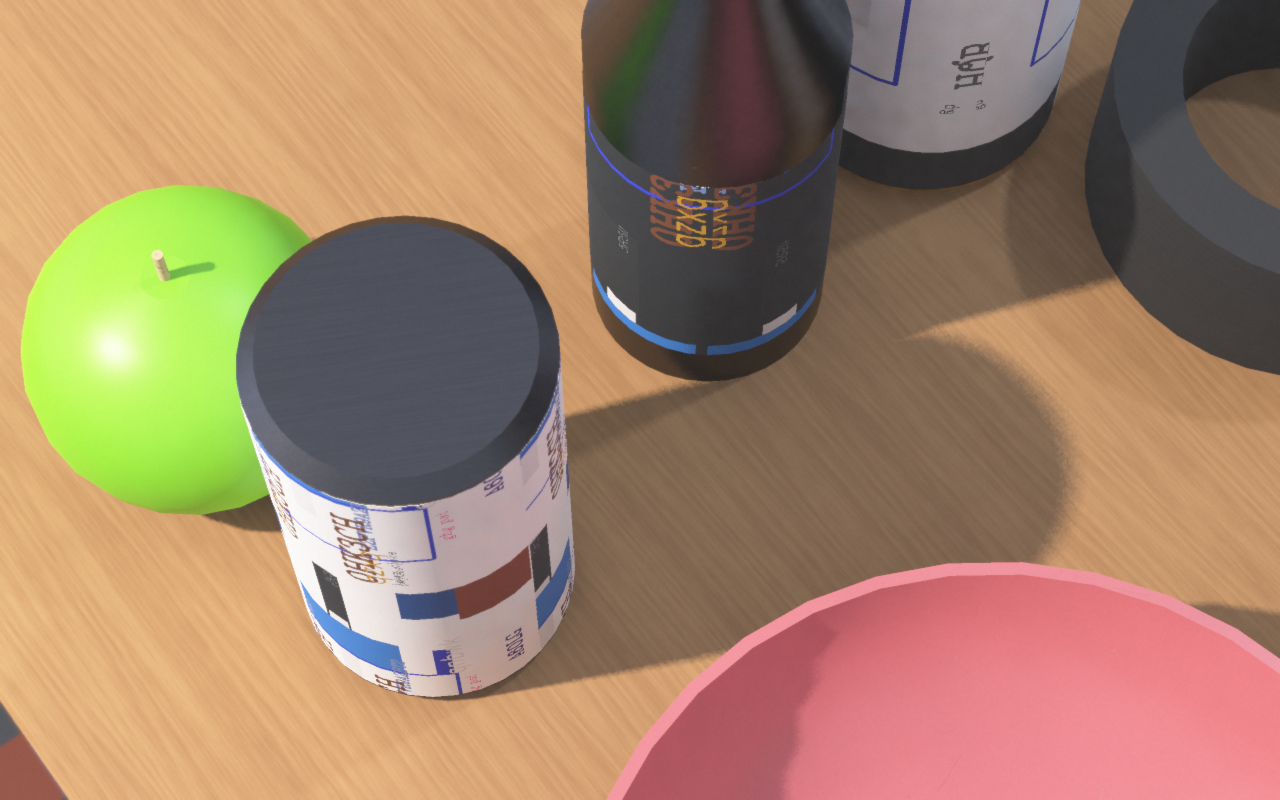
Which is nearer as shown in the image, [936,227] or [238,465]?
[238,465]

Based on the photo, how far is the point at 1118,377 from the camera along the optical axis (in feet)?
2.162

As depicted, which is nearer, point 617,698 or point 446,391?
point 446,391

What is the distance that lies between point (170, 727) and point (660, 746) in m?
0.127

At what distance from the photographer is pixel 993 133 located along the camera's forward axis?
659mm

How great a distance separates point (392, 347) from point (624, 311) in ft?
0.414

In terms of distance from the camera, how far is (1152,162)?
0.631 m

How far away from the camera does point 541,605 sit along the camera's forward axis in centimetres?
60.0

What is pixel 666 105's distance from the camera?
555 millimetres

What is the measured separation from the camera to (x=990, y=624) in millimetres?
594

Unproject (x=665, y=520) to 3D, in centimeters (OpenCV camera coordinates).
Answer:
(0.6, 3.0, 64.2)

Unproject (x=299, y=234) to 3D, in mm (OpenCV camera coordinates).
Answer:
(-80, -39, 615)

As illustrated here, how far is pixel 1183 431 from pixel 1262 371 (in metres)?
0.027

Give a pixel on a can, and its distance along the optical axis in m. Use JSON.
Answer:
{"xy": [414, 450], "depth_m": 0.516}

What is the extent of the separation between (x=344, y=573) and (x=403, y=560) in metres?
0.021

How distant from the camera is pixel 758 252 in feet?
1.977

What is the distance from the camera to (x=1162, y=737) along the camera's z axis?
0.596 metres
